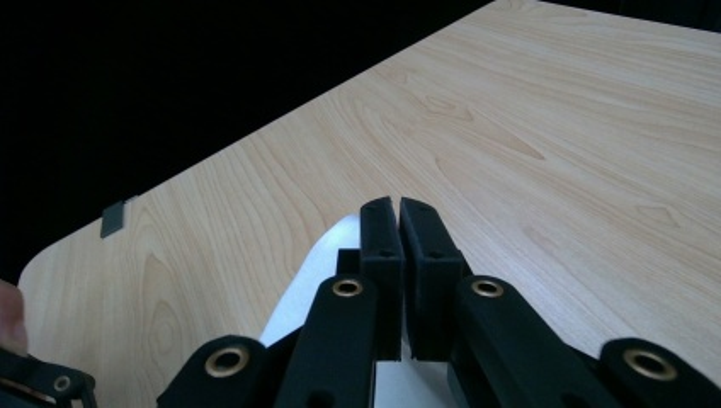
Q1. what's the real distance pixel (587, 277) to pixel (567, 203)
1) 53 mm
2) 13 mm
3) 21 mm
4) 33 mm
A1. 1

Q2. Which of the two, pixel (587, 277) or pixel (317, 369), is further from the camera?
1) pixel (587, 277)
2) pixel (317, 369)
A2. 1

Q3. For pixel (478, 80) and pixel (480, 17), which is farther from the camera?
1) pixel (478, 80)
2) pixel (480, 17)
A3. 2

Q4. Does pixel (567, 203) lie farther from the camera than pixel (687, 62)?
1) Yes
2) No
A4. 2

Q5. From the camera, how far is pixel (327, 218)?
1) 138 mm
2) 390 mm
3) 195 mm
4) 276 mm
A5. 4

